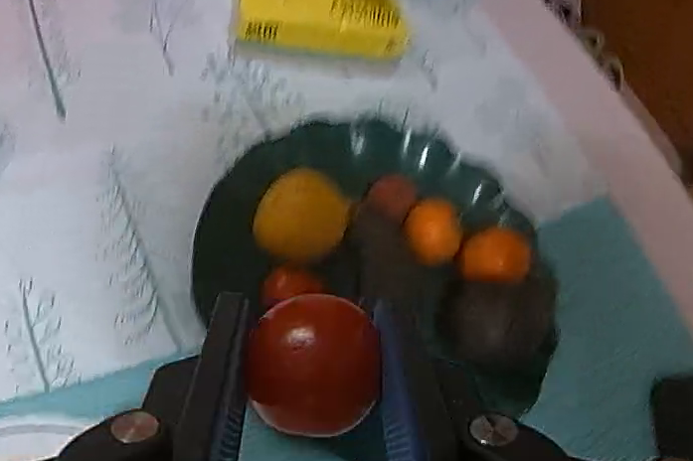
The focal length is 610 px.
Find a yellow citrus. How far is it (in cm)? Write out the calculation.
Location: (302, 215)
Opposite edges: (286, 263), (317, 172)
Size in the image = √((317 − 286)² + (263 − 172)²) = 96 px
True size ≈ 5.6 cm
Depth = focal length × true size ÷ size in the image = 610 × 5.6 ÷ 96 = 35.6 cm
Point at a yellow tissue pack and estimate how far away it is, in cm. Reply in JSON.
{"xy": [319, 4], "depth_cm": 44.4}
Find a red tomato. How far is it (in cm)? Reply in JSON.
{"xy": [312, 364], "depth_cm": 10.4}
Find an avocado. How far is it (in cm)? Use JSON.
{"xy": [491, 319], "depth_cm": 32.6}
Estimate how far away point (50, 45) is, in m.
0.433
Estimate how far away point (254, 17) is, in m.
0.435
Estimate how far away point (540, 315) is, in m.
0.339
